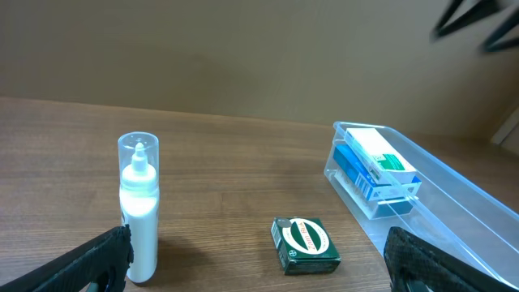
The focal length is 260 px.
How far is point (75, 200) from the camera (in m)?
0.318
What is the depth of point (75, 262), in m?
0.068
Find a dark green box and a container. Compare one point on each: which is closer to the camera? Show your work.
Dark green box: at (306, 251), depth ≈ 28.6 cm
Container: at (455, 216), depth ≈ 36.9 cm
Comparison: 28.6 < 36.9
Closer: dark green box
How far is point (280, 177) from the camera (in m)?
0.451
